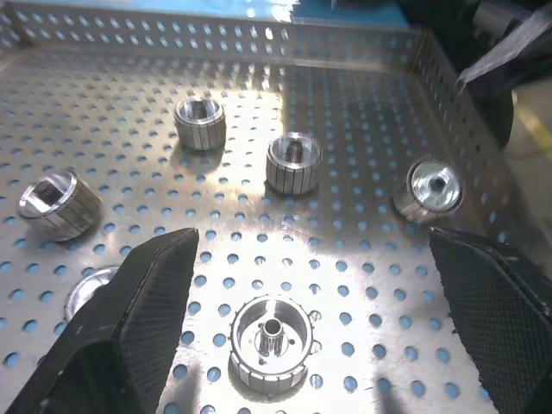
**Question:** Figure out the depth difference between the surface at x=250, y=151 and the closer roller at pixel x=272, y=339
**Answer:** 0.113m

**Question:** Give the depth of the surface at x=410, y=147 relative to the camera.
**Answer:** 0.255m

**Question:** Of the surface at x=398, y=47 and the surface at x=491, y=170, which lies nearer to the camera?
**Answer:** the surface at x=491, y=170

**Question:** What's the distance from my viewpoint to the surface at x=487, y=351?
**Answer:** 0.074m

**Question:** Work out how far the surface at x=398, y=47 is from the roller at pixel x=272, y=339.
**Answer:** 0.316m

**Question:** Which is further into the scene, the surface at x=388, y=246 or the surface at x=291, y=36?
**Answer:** the surface at x=291, y=36

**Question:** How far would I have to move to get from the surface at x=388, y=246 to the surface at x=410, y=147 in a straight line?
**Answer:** 0.097m

